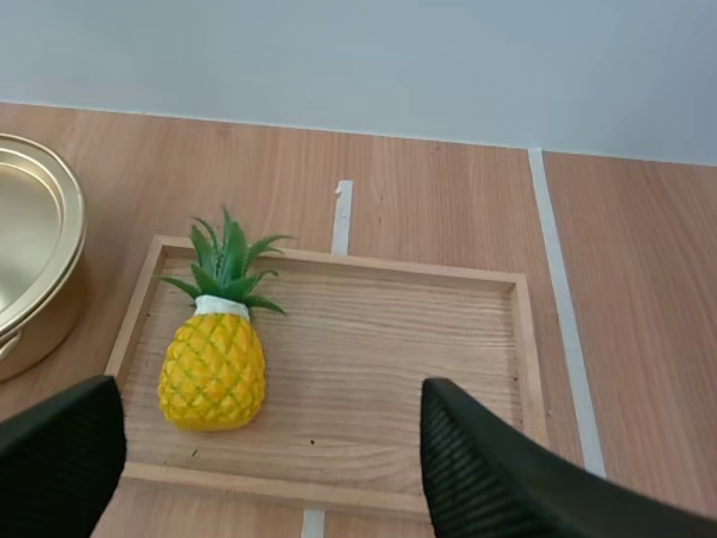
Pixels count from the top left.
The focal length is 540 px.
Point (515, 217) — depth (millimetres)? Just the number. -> 432
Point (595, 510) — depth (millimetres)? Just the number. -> 64
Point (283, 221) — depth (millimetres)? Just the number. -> 411
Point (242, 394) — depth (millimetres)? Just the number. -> 276
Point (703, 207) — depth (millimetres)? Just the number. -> 453
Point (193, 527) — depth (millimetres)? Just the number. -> 290
